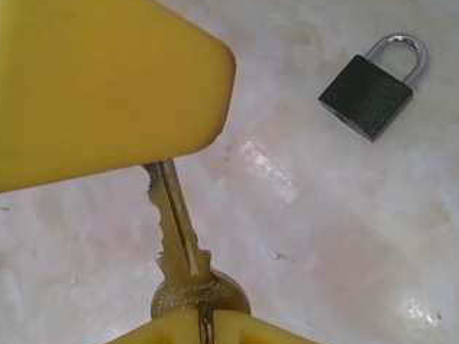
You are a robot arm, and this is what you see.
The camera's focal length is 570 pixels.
Planning a pinch grasp on the small dark padlock near (364, 96): how wide is it? Use m.
Maybe 0.031 m.
From the camera, how far is the small dark padlock near (364, 96)? Use m.
It's about 0.256 m away.
